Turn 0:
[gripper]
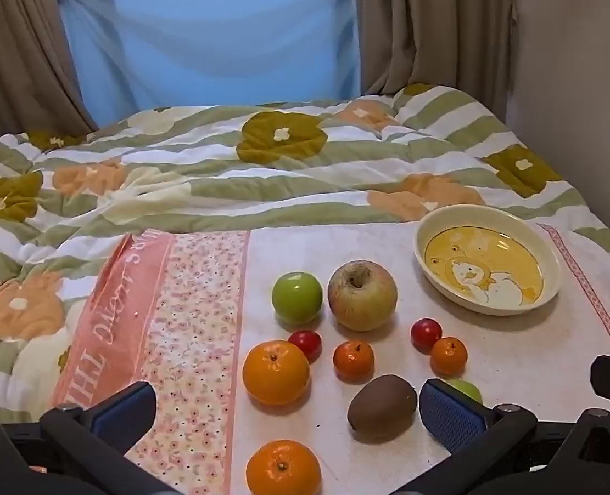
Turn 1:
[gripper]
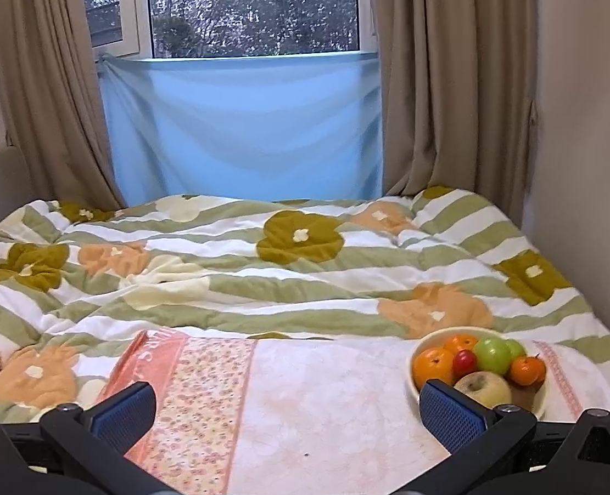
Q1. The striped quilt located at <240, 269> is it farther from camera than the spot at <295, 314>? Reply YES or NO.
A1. YES

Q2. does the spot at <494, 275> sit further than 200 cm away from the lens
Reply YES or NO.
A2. NO

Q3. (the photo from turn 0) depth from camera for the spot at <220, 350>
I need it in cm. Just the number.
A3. 41.9

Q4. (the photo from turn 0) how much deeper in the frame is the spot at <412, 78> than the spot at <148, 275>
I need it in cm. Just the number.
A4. 84.4

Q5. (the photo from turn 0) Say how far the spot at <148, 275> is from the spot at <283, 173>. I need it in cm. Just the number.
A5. 58.3

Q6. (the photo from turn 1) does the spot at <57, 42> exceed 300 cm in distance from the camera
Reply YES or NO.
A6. NO

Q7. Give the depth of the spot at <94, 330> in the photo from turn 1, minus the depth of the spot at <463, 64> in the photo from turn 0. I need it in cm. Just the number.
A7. -49.4

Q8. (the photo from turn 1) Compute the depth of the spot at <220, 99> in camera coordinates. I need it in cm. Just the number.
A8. 158.8

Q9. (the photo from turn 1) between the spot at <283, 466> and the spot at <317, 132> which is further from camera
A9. spot at <317, 132>

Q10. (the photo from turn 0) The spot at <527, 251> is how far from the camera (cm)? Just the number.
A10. 50.8

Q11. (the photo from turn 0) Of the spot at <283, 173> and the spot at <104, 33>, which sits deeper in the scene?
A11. spot at <104, 33>

